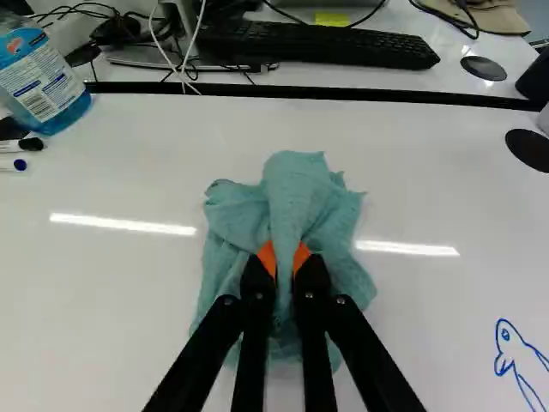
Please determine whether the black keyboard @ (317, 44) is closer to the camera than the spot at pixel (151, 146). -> no
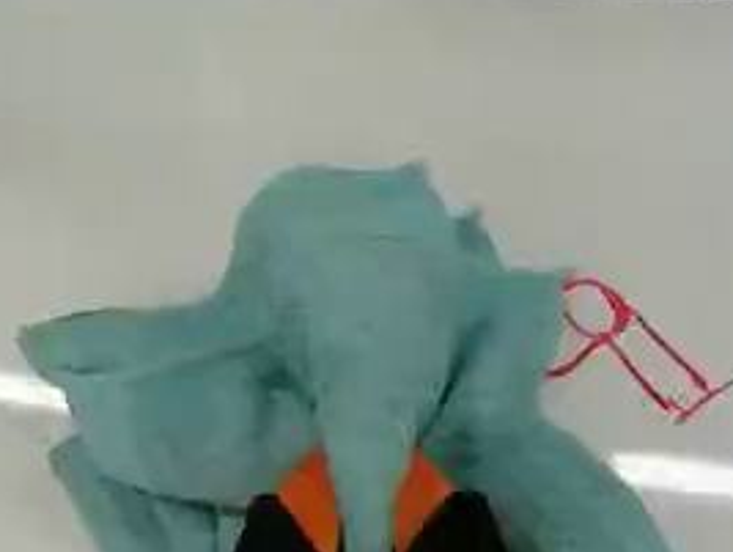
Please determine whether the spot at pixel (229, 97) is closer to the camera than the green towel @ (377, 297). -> no
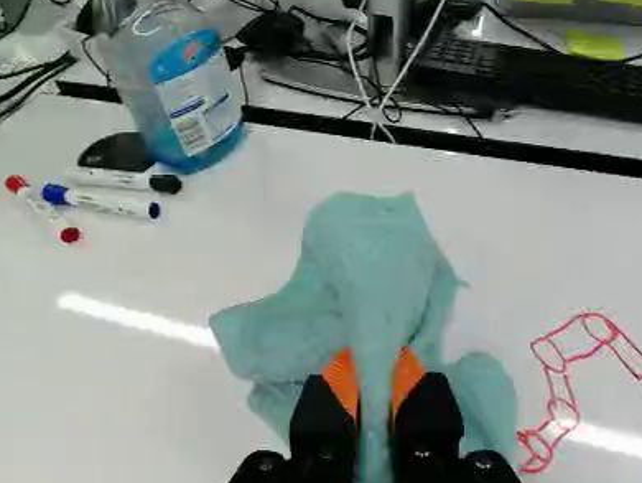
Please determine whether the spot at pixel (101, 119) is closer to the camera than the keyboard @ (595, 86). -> no
